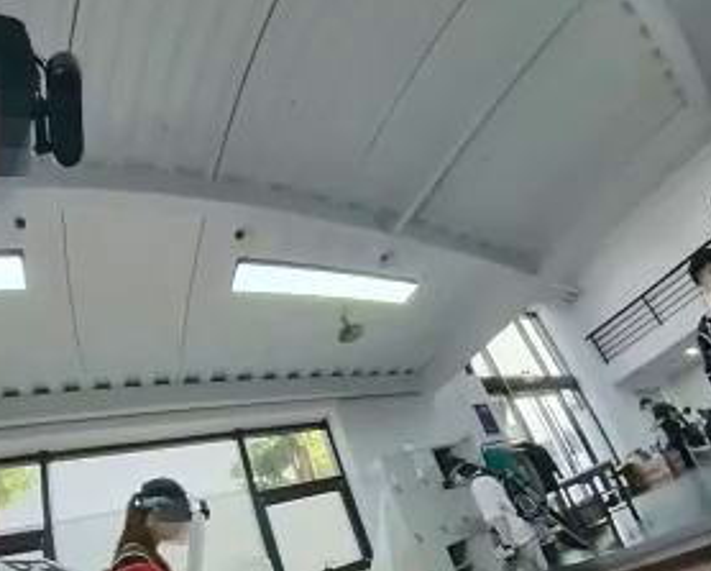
**Question:** Which is farther from the spot the photo was taken from, point [310, 180] or point [617, 190]?
**Answer:** It's point [617, 190].

**Question:** I want to know how far point [193, 267] is from the camera. Measure in meters.
**Answer:** Its depth is about 2.45 m.

**Question:** Measure how far point [617, 190] and point [280, 119] are from each other. Measure in meters.
**Answer:** ~2.60 m

**Question:** Which sits in front relative to the camera, point [280, 119] or point [502, 211]?
**Answer:** It's point [280, 119].

**Question:** distance from camera to point [487, 536] in meters?
**Answer:** About 2.93 m from the camera.

**Question:** Point [44, 426] is how far from the camera in meters?
**Answer:** Somewhere near 2.56 m.

